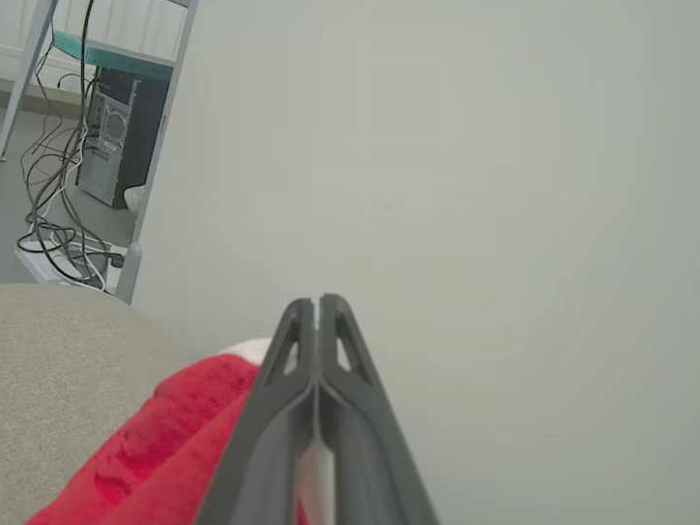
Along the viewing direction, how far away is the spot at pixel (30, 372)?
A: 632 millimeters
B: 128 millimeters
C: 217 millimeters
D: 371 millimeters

D

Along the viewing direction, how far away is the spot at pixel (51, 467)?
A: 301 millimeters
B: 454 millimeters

A

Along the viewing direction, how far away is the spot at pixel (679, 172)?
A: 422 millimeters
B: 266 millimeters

A

